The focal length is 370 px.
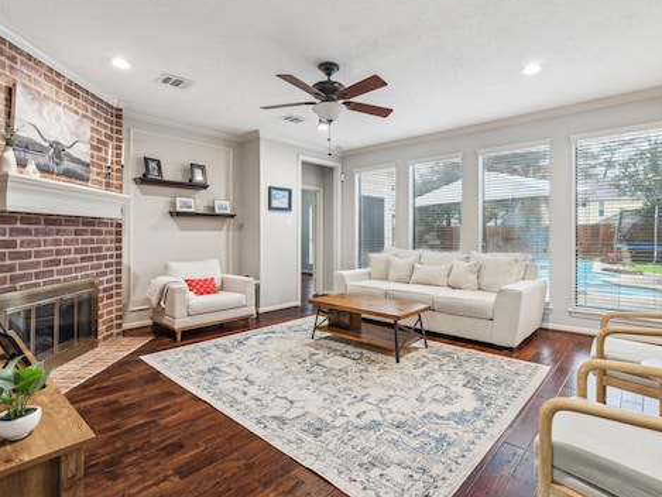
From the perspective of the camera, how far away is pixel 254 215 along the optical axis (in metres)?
5.42

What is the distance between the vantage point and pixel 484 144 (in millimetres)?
4775

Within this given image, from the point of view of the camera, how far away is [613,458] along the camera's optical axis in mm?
1153

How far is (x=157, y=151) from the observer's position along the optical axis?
4.78m

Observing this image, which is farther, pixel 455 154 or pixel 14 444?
pixel 455 154

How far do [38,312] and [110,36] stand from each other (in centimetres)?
227

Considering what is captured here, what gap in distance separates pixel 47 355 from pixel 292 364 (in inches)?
81.3

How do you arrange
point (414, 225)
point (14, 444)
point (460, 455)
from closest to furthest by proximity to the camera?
1. point (14, 444)
2. point (460, 455)
3. point (414, 225)

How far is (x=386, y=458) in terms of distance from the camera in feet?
6.39

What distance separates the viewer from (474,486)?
1.73 meters

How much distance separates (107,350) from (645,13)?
520 centimetres

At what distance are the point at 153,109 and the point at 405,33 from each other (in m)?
3.21

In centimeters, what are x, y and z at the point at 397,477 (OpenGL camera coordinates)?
(33, -109, -179)

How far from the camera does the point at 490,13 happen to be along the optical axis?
7.63 ft

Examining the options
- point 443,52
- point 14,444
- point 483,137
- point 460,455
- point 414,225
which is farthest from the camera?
point 414,225

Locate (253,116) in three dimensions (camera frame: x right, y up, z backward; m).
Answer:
(-0.96, 1.67, -4.62)

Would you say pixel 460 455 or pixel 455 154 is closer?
pixel 460 455

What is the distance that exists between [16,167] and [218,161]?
2.78m

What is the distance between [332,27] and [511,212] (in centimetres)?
330

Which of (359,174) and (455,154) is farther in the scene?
(359,174)

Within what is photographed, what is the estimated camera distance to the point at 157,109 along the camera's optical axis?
442cm

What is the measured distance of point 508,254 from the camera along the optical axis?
14.1 feet

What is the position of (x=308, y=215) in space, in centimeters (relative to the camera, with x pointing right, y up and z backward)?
(-54, 88, -950)
